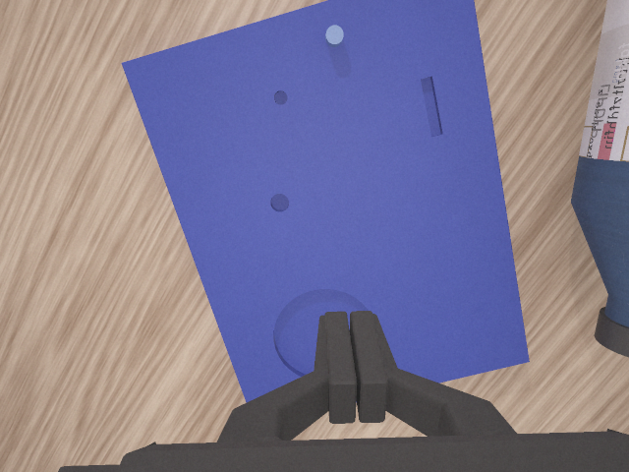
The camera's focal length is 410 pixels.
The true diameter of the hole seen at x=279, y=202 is 0.009 metres.
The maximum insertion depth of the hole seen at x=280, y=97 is 0.004 metres.
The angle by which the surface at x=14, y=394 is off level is 0°.
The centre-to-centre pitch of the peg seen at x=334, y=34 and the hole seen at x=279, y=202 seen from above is 0.077 metres.
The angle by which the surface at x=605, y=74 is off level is 85°.
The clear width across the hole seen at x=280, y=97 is 0.006 metres.
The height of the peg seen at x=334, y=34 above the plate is 0.007 metres.
